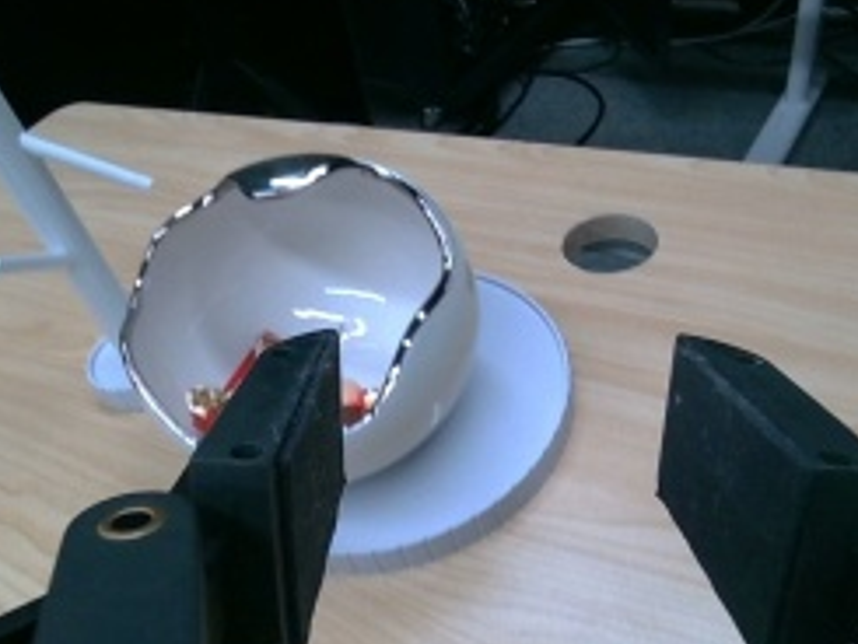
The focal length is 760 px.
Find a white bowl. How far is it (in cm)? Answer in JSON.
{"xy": [313, 246], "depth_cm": 34.1}
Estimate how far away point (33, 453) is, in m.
0.384
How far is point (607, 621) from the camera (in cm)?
26.6
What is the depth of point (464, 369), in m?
0.286
